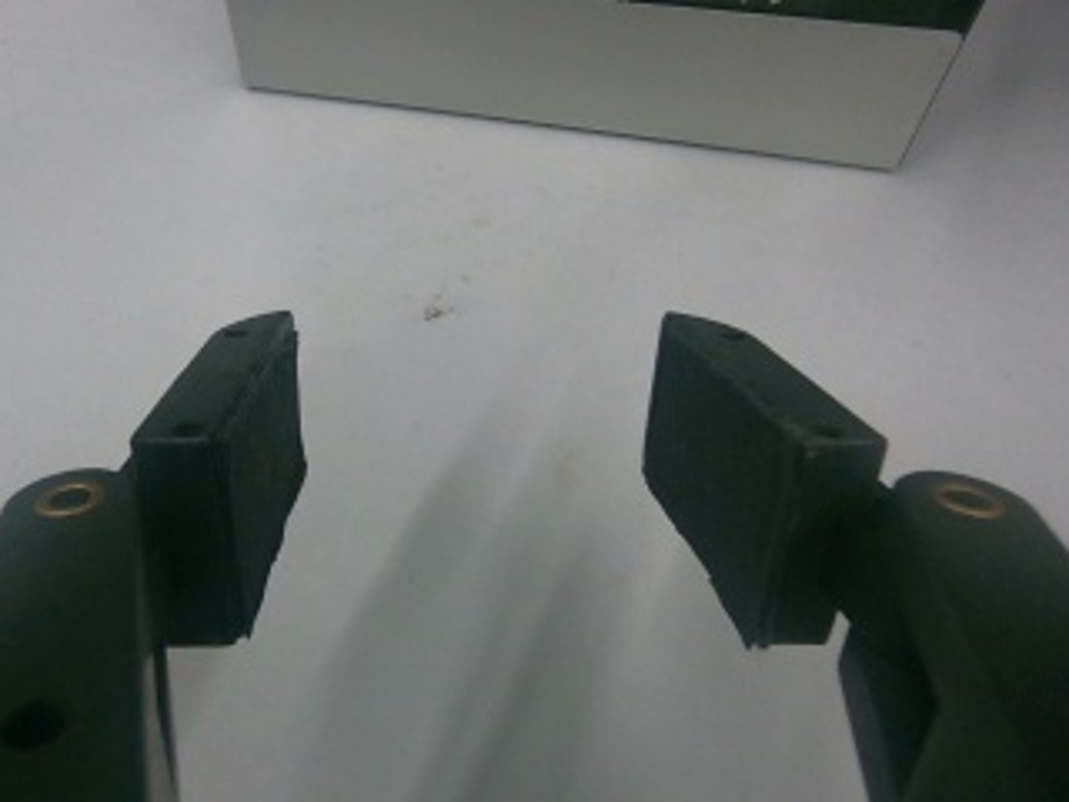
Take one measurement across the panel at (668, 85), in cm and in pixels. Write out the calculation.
True size ~ 16.0 cm
Edge pixels: (248, 85), (940, 85)
Apparent size = 940 - 248 = 692 px
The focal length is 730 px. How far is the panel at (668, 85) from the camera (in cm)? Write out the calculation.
Depth = focal length * true size / apparent size = 730 * 16.0 / 692 = 16.9 cm
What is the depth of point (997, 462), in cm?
12.6
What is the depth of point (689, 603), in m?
0.12
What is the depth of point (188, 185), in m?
0.18
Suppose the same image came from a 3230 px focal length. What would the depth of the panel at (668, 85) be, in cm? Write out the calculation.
Depth = focal length * true size / apparent size = 3230 * 16.0 / 692 = 74.7 cm
